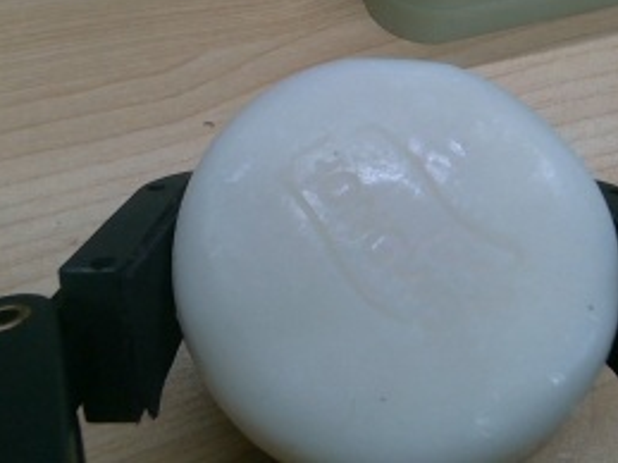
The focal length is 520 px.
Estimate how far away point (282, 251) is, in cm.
6.9
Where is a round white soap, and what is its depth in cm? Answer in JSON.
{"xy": [399, 280], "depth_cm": 6.7}
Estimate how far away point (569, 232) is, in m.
0.070
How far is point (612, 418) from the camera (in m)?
0.113
